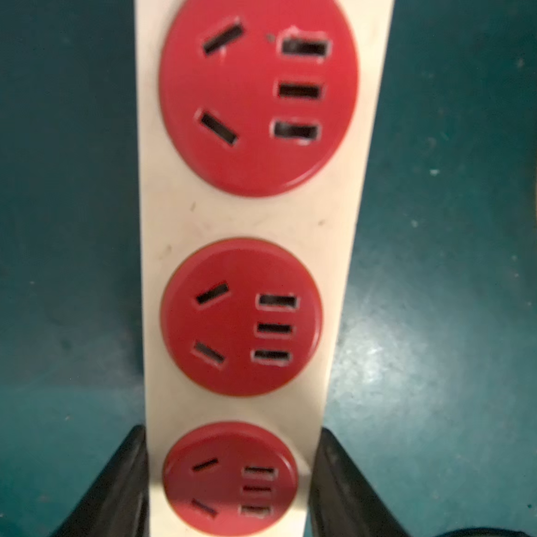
For a student exercise: find the displacement, in the gripper frame, from the fingertips to the power strip seen at x=275, y=195. In meters, please. Number only. Count left and up and forward as positive.
=> (-0.008, +0.072, +0.000)
